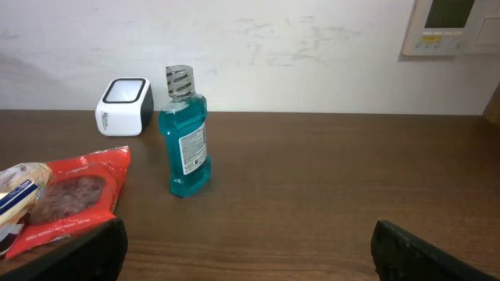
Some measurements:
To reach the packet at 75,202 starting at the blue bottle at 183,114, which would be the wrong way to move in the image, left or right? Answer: Right
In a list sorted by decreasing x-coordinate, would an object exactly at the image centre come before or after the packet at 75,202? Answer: Before
